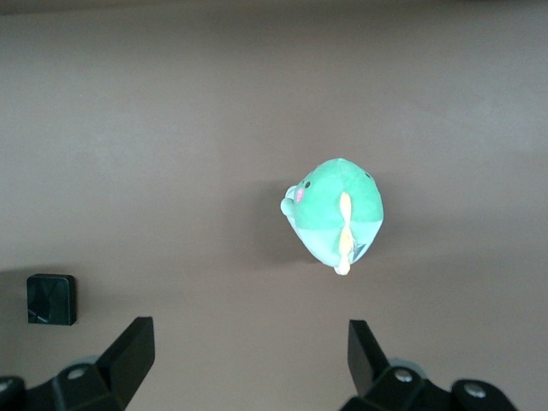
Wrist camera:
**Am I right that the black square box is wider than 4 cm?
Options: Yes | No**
Yes

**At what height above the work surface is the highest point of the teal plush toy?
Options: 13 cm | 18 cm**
18 cm

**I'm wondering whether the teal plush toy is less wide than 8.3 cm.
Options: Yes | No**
No

